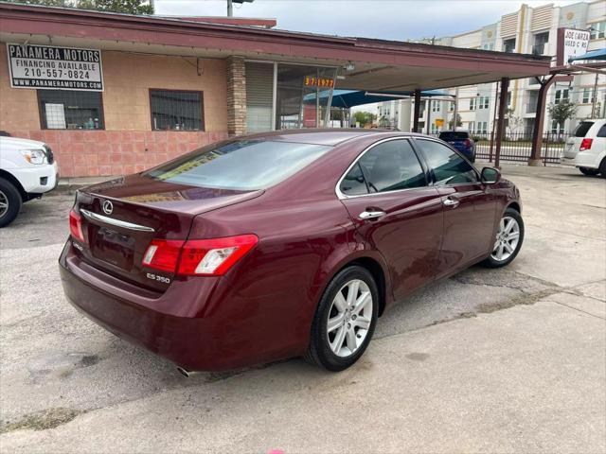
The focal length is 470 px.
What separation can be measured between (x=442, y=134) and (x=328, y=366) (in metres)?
19.2

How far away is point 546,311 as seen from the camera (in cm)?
427

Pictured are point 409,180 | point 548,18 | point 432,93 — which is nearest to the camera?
point 409,180

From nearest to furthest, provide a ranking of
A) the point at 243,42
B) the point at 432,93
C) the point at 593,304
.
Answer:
the point at 593,304
the point at 243,42
the point at 432,93

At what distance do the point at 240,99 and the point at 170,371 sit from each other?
10072 millimetres

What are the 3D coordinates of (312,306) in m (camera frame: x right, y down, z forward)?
(0.06, 0.47, 2.76)

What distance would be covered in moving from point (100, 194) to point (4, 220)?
16.1 ft

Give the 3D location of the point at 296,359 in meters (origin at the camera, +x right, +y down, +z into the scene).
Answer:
(-0.04, 0.93, 3.29)

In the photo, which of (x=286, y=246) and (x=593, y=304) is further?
(x=593, y=304)

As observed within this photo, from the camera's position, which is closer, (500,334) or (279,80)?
(500,334)

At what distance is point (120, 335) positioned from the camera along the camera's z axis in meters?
2.66

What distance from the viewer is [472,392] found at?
295cm

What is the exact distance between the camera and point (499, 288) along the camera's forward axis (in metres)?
4.83

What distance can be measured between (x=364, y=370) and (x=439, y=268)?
1.30m

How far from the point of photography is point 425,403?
9.29ft

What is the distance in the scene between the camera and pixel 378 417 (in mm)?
2680

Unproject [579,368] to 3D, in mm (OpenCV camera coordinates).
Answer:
(1934, 989, 3291)

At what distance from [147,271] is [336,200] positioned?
1.23 metres

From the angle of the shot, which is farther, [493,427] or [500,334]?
[500,334]

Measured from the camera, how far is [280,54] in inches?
451

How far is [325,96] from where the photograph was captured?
14.0 m

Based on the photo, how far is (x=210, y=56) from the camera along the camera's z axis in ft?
39.4

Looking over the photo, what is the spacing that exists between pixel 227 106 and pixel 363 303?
1044 centimetres
